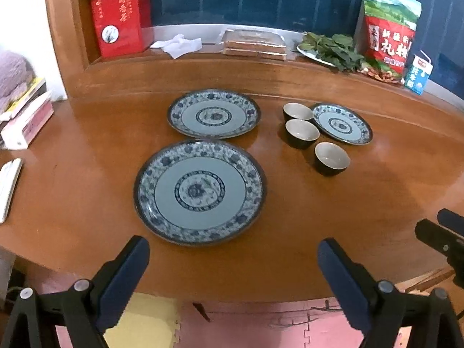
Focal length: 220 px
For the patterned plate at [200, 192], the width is 17 centimetres.
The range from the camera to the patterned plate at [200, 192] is 29 centimetres.
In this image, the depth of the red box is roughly 35 centimetres.
